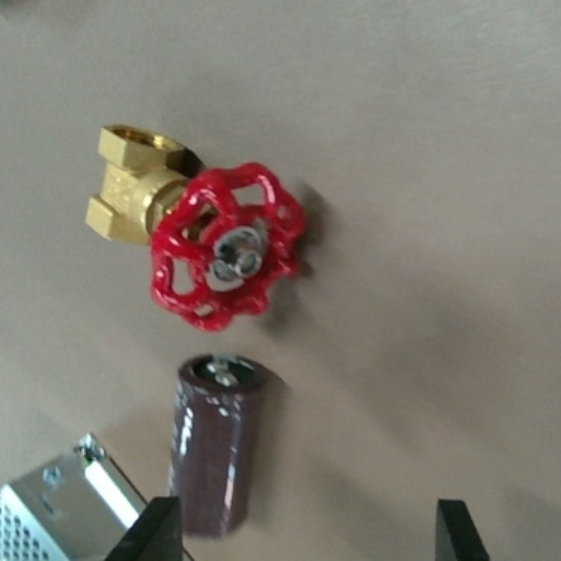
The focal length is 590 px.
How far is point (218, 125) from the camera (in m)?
0.192
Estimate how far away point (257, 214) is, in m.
0.162
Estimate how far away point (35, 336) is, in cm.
25.5
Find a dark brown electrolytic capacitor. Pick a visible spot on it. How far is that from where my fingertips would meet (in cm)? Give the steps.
Where the fingertips would meet: pixel (306, 542), depth ~ 16.4 cm
Dark brown electrolytic capacitor: pixel (220, 397), depth ~ 19.2 cm
Ahead = object depth - fingertip depth = 19.2 - 16.4 = 2.8 cm
Right of the fingertips ~ -3.0 cm
Down from the fingertips ~ -3.7 cm
Total distance = sqrt(ahead**2 + right**2 + down**2) = sqrt(2.8**2 + (-3.0)**2 + (-3.7)**2) = 5.5 cm
